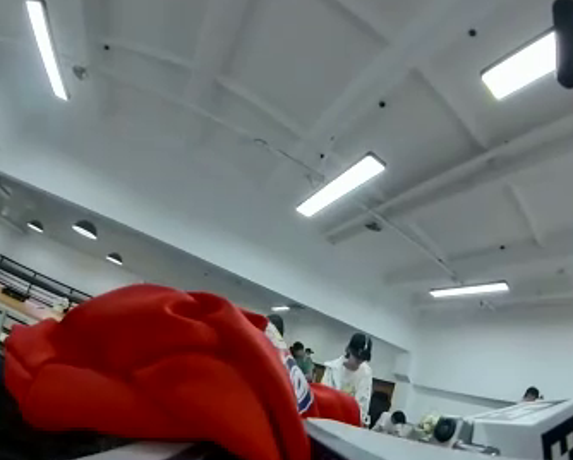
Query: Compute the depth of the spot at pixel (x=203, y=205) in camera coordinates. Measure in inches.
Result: I'd say 157.8 in.
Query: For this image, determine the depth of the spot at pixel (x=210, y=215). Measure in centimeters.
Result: Approximately 401.1 cm.
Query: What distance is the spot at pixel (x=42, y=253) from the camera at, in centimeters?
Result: The spot at pixel (x=42, y=253) sits about 538.2 cm away.
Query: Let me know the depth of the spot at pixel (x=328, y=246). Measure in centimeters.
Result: 485.9 cm from the camera.
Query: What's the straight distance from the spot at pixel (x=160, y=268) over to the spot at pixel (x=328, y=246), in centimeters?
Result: It's about 375.2 cm.
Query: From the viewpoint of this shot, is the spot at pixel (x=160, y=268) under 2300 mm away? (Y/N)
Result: N
